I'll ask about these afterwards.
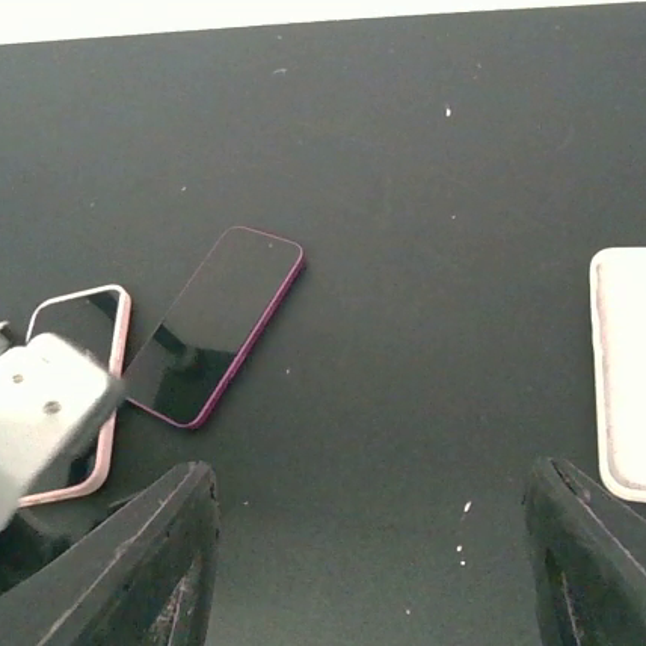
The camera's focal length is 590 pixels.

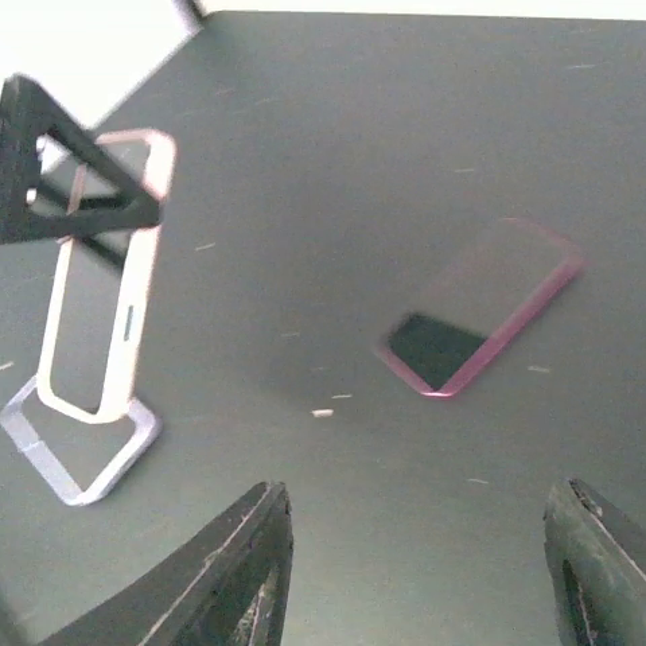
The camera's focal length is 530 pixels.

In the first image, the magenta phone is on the left.
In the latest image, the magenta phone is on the right.
